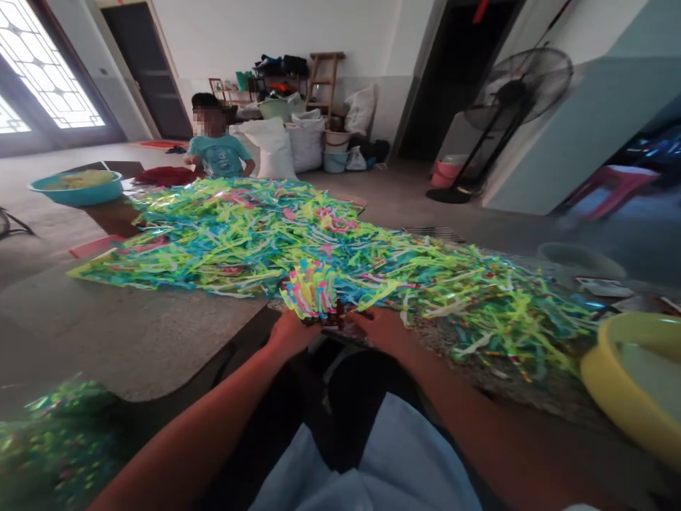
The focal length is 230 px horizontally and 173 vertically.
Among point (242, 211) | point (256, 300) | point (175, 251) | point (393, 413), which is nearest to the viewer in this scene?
point (393, 413)

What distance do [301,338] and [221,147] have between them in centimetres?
172.1

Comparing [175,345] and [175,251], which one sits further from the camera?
[175,251]

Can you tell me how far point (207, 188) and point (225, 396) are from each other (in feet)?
2.974

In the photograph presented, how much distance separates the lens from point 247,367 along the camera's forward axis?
0.343 m

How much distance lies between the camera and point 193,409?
0.899ft

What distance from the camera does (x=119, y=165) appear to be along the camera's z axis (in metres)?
1.314

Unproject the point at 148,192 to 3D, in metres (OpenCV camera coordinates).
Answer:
(-0.939, -0.412, 1.000)

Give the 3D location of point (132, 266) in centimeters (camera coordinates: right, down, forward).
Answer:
(-58.3, 3.9, 56.0)

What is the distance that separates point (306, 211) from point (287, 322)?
536mm

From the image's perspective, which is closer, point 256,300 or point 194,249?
point 256,300

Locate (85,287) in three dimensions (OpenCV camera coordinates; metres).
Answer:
(-0.687, 0.115, 0.522)

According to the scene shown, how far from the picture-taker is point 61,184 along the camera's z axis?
832 millimetres

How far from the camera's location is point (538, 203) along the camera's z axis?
2129mm

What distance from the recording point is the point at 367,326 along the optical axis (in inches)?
16.80

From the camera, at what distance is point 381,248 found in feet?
2.491

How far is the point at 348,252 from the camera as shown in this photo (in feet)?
2.325

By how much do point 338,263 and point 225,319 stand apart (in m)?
0.353

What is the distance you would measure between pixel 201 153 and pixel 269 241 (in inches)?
50.55

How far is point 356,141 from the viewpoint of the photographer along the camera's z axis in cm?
307.9

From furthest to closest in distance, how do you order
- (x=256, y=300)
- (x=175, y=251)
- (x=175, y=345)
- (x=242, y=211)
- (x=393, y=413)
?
(x=242, y=211) > (x=175, y=251) > (x=256, y=300) > (x=175, y=345) > (x=393, y=413)

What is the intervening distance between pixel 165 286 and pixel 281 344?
412 millimetres

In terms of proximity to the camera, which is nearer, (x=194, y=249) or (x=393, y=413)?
(x=393, y=413)
